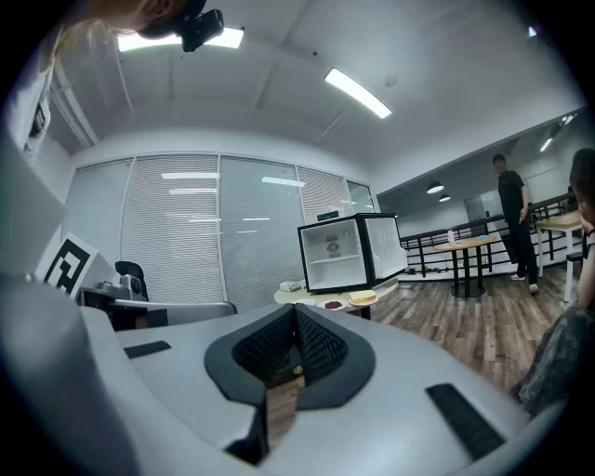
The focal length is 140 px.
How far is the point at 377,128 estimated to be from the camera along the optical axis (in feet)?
7.787

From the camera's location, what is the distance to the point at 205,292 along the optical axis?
119.6 centimetres

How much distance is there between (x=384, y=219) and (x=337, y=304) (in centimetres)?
67.9

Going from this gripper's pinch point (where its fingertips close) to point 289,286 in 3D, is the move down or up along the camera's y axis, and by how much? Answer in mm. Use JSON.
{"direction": "down", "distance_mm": 365}

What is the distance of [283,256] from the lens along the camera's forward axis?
66.70 inches

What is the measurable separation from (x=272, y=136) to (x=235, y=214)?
1514 millimetres

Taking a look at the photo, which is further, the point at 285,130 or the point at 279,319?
the point at 285,130

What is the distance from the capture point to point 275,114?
2.129m

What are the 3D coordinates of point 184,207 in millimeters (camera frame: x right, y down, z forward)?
(-1190, -306, 1239)

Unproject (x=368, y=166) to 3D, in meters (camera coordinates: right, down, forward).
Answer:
(1.843, -1.801, 3.176)

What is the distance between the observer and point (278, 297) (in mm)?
990

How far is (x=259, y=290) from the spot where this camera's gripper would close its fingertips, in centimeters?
152.5

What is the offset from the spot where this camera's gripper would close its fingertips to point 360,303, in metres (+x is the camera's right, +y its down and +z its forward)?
(0.324, 0.283, 0.526)

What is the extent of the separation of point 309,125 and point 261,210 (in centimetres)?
226.9

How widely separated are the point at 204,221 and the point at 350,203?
2387 mm

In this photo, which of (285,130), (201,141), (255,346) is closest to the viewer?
(255,346)

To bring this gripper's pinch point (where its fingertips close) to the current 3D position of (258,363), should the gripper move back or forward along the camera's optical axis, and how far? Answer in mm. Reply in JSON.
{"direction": "back", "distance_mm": 42}

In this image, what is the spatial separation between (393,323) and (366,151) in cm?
367.7

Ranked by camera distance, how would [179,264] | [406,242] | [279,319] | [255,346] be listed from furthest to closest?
[406,242], [179,264], [279,319], [255,346]

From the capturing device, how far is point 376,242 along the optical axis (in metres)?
0.849

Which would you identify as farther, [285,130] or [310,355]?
[285,130]

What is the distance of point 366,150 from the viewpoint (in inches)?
118.42

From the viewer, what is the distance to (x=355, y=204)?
273.9 centimetres

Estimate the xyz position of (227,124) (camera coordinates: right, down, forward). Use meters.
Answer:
(-1.059, -1.713, 1.666)

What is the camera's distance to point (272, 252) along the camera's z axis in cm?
163.9

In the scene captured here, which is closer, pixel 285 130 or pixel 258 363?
pixel 258 363

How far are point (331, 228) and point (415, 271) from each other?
3.126 m
